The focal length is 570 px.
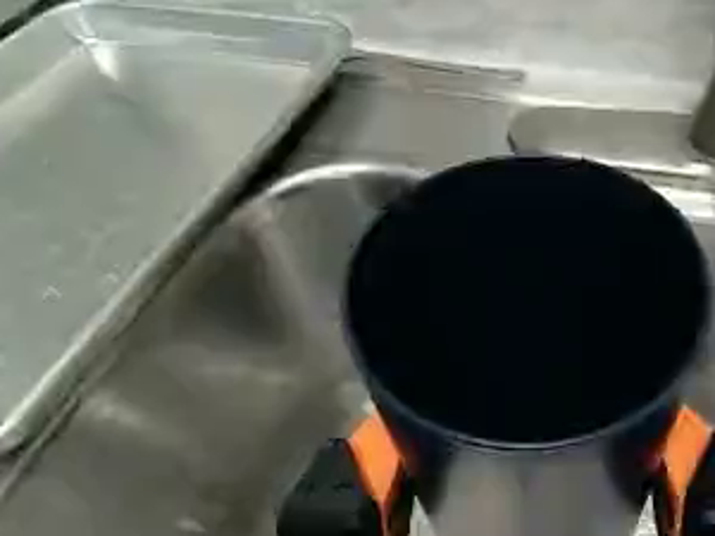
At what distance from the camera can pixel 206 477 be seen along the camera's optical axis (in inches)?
13.65

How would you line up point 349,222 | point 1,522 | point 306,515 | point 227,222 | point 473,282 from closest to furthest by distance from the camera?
point 306,515 < point 473,282 < point 1,522 < point 227,222 < point 349,222

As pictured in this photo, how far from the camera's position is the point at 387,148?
360mm

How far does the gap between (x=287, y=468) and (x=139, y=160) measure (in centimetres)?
21.3

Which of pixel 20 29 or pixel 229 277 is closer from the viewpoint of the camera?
pixel 229 277

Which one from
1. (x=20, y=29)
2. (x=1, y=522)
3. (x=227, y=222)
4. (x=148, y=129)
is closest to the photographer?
(x=1, y=522)

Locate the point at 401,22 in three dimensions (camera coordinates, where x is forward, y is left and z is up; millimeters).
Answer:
(415, -33, 169)

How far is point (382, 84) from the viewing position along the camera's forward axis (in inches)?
16.00

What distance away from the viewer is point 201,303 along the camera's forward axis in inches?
12.70

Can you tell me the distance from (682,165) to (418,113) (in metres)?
0.17

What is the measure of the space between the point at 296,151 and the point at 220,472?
0.635 ft

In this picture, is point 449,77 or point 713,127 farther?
point 449,77

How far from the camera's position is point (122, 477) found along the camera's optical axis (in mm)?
303

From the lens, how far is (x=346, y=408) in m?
0.44

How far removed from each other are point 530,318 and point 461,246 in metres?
0.04

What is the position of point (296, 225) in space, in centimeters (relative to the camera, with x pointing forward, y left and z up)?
(36.3, 3.2, 2.4)

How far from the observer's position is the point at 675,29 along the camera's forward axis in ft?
1.07

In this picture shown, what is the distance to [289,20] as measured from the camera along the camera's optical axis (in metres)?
0.43

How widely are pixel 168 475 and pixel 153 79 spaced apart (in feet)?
0.91

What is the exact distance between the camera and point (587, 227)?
0.496 feet

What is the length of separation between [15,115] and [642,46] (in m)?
0.41

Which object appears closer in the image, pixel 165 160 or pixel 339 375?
pixel 165 160

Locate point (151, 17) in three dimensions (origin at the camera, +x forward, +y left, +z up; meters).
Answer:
(0.486, 0.141, 0.180)
